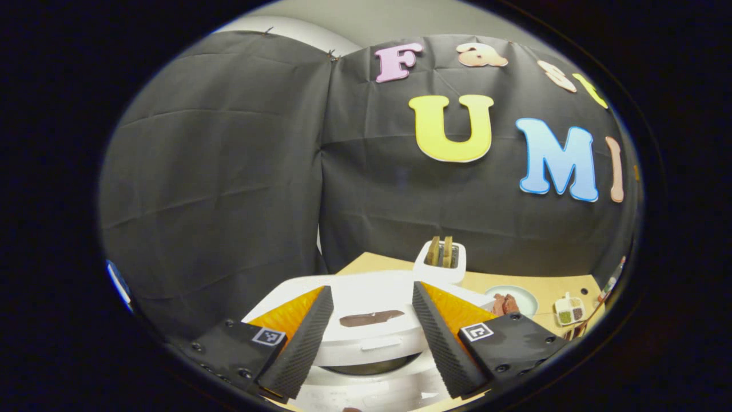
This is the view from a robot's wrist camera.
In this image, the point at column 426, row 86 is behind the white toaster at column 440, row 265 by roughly 15 cm.
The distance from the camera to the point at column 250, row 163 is 64 cm.
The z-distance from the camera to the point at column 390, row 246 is 82 cm.
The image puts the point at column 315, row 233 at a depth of 97 cm.
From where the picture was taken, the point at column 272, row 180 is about 74 cm away.
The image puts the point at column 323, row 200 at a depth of 99 cm.
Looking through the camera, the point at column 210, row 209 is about 54 cm away.
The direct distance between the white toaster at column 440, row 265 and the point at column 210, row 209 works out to 85 cm.
